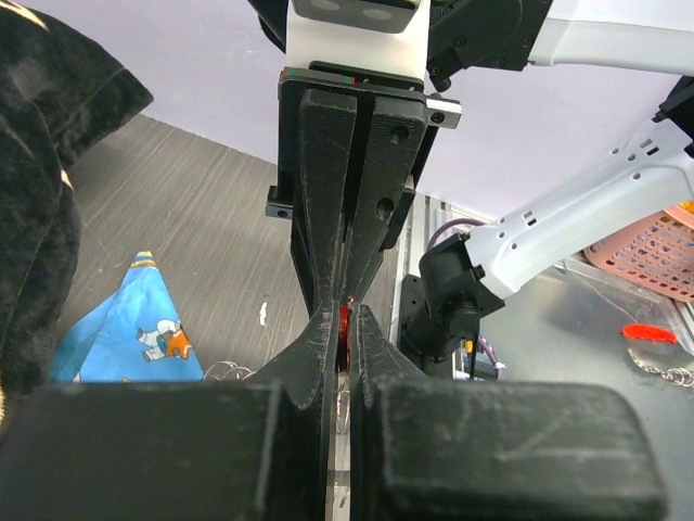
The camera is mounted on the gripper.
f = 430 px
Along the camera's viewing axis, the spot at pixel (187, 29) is 620 mm out.
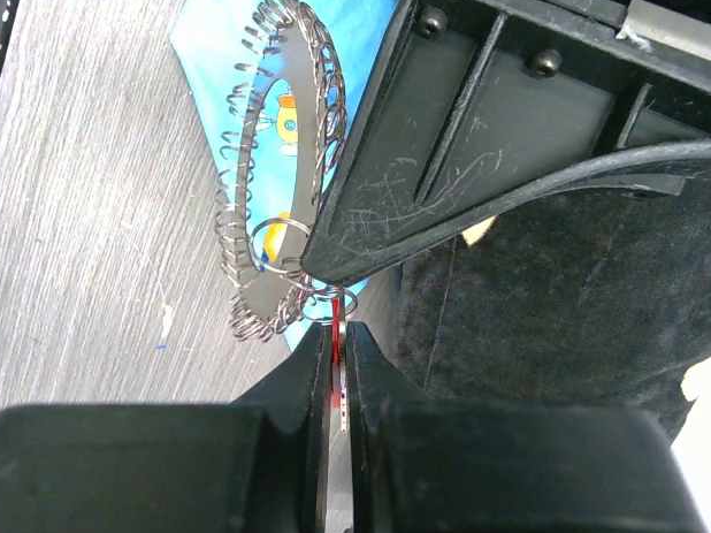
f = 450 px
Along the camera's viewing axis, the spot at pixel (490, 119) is 110 mm out.
